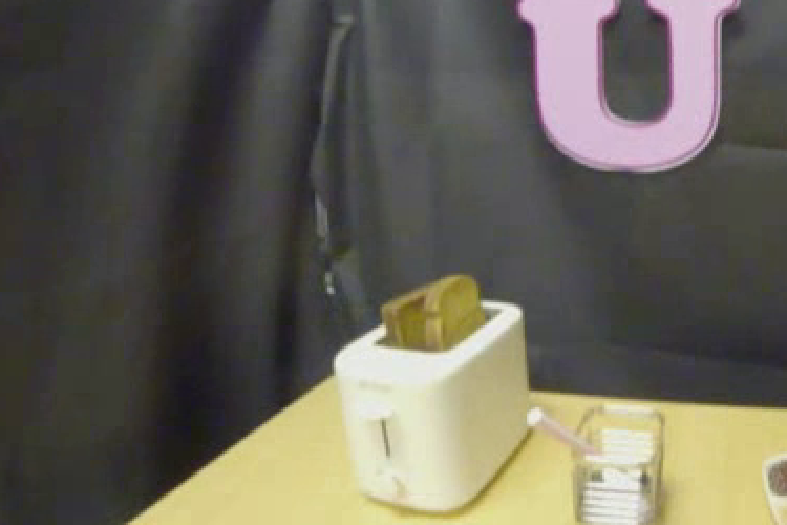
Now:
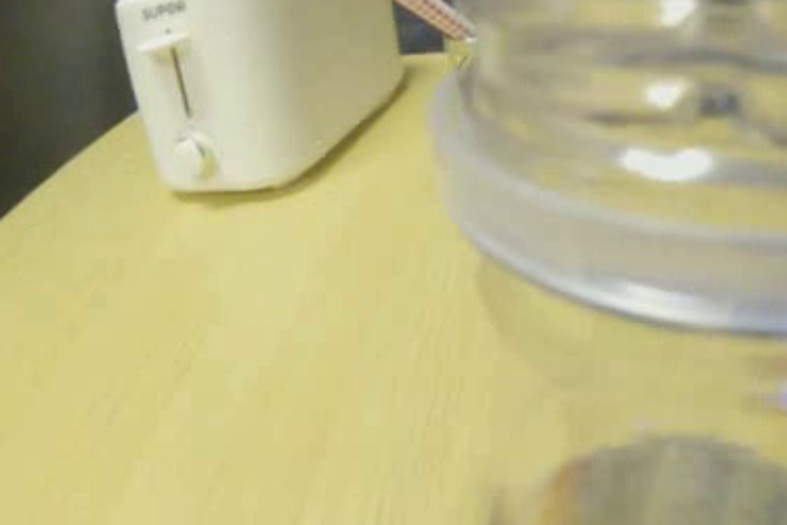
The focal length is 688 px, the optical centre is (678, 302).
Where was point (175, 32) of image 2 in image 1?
[383, 407]
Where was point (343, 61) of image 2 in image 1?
[494, 423]
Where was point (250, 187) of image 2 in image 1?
[428, 509]
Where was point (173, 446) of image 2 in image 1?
out of view
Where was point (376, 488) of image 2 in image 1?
out of view
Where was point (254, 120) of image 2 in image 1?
[438, 474]
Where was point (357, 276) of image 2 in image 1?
out of view
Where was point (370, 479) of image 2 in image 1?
out of view
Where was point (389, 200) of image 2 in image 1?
out of view
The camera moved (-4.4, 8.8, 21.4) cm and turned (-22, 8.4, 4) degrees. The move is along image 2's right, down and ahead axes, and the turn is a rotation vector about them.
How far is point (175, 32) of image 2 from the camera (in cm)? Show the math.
Match in image 1: (383, 407)
Lens distortion: too large to triangulate
Depth by eye ~ 27.6 cm
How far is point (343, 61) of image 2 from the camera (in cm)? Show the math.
Match in image 1: (494, 423)
Lens distortion: too large to triangulate
Depth by eye ~ 38.6 cm
